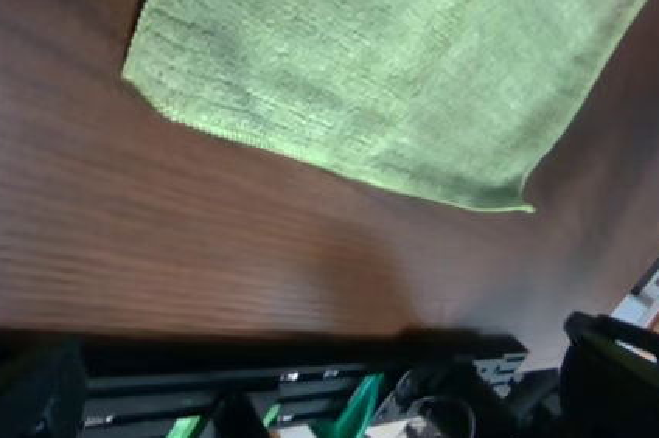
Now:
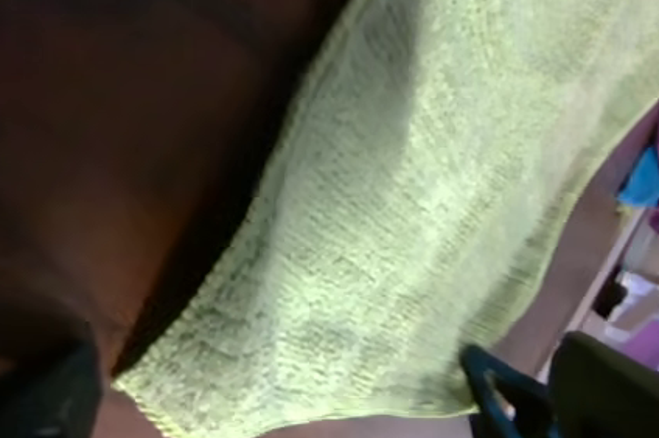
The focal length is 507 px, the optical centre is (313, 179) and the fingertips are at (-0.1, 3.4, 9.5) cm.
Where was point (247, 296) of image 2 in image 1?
[185, 6]
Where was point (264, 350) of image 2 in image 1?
[216, 60]
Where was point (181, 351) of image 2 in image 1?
[146, 40]
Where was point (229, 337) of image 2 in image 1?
[172, 30]
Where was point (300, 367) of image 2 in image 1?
[278, 106]
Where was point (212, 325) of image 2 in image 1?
[158, 19]
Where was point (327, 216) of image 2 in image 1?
out of view
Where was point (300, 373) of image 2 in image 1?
[279, 111]
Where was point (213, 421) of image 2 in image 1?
[183, 98]
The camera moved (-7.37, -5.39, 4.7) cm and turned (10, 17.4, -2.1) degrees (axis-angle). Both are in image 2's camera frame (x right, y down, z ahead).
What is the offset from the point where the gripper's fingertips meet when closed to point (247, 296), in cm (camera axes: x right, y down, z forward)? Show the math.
Same point in image 1: (185, 6)
Lens distortion: small
Corrected for the turn = (185, 6) rotated by (-10, -17.4, 2.1) degrees = (18, 77)
Shift in x = 18 - 247 = -229 px
Pixels from centre = 18 - 313 = -295 px
Depth = (focal length * move right - pixels from centre * move ahead) / shift = (507 * (-7.37) - (-295) * 4.7) / (-229) = (-3736.59 - (-1386.5)) / (-229) = -2350.09 / (-229) = 10.3 cm
Right of the camera = (x - centre x) * depth / focal length = (247 - 313) * 10.3 / 507 = -1.3 cm
Down from the camera = (y - centre y) * depth / focal length = (296 - 179) * 10.3 / 507 = 2.4 cm
From the fingertips = (right, down, depth) - fingertips = (-1.3, 2.4, 10.3) - (-0.1, 3.4, 9.5) = (-1.2, -1.0, 0.8) cm
If I closed now, would that point be between the fingertips? maybe
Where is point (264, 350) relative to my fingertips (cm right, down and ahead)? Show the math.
Same point in image 1: (216, 60)
Lens distortion: small
Corrected for the turn = (216, 60) rotated by (-10, -17.4, 2.1) degrees = (49, 137)
Shift in x = 49 - 264 = -215 px
Pixels from centre = 49 - 313 = -264 px
Depth = (focal length * move right - pixels from centre * move ahead) / shift = (507 * (-7.37) - (-264) * 4.7) / (-215) = (-3736.59 - (-1240.8)) / (-215) = -2495.79 / (-215) = 11.6 cm
Right of the camera = (x - centre x) * depth / focal length = (264 - 313) * 11.6 / 507 = -1.1 cm
Down from the camera = (y - centre y) * depth / focal length = (350 - 179) * 11.6 / 507 = 3.9 cm
From the fingertips = (right, down, depth) - fingertips = (-1.1, 3.9, 11.6) - (-0.1, 3.4, 9.5) = (-1.0, 0.5, 2.1) cm
If I closed now, would that point be between the fingertips? no
